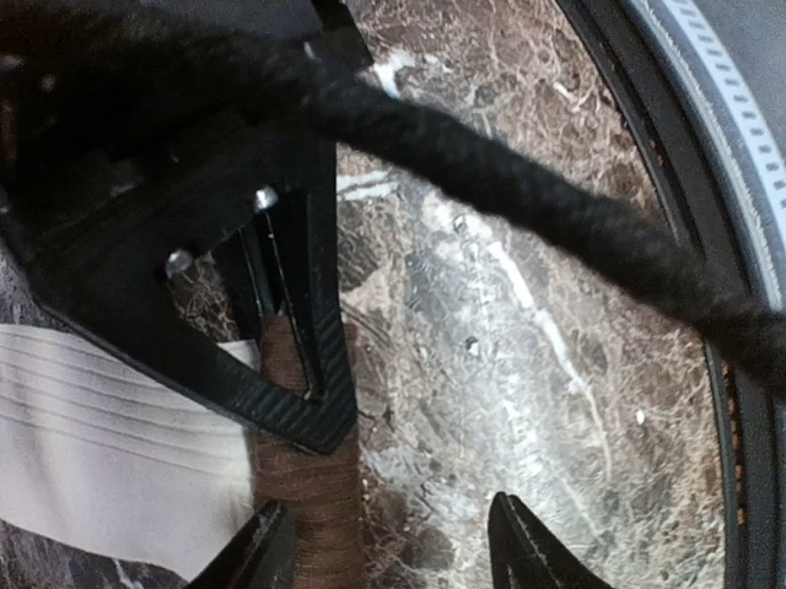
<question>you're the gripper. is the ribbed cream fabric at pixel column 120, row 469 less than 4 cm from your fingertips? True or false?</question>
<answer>False.</answer>
